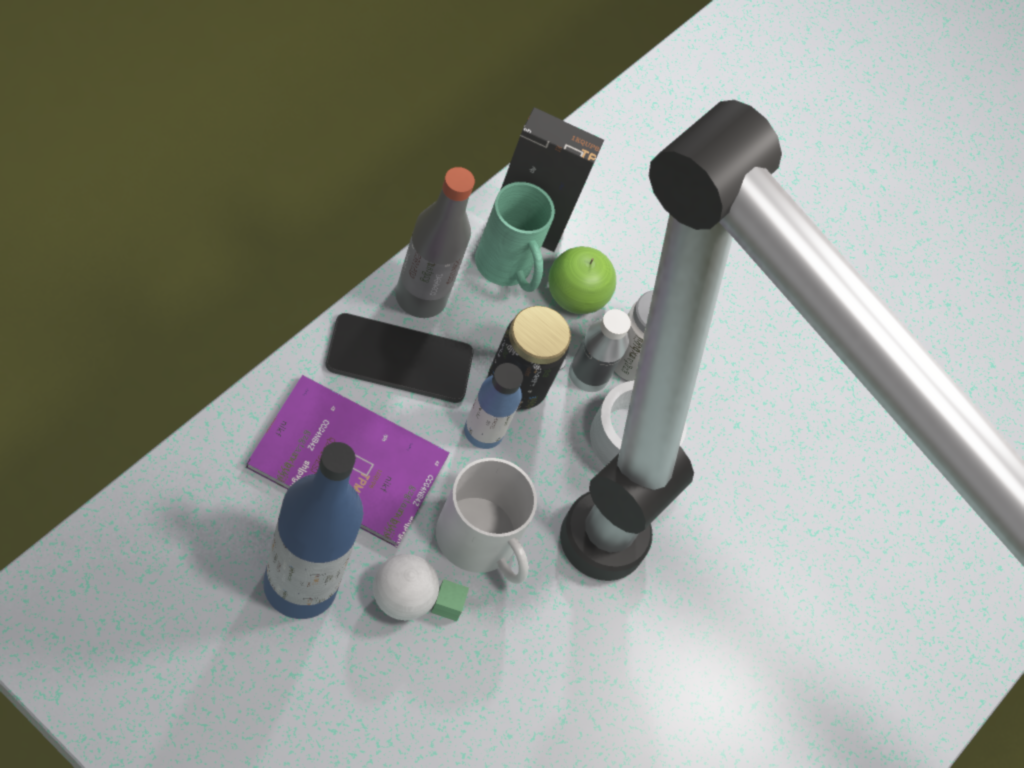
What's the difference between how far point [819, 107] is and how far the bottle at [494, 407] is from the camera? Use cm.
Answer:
Close to 41 cm.
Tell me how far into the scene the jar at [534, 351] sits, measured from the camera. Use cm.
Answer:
184 cm.
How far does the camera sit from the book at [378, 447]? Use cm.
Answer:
187 cm or so.
